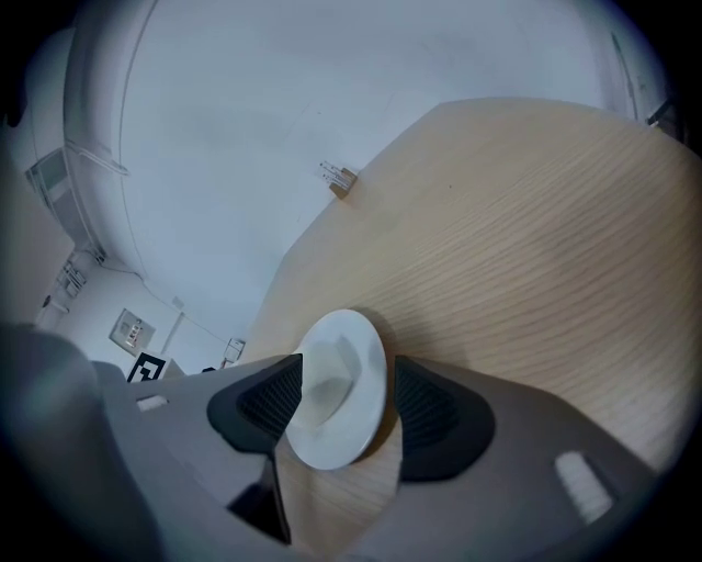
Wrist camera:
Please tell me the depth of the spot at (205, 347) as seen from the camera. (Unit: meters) 2.014 m
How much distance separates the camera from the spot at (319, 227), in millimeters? 547 mm
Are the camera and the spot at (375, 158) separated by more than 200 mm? yes
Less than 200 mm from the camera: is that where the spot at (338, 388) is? yes
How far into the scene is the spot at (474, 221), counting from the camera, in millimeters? 122 mm
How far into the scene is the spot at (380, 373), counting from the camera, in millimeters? 106 mm
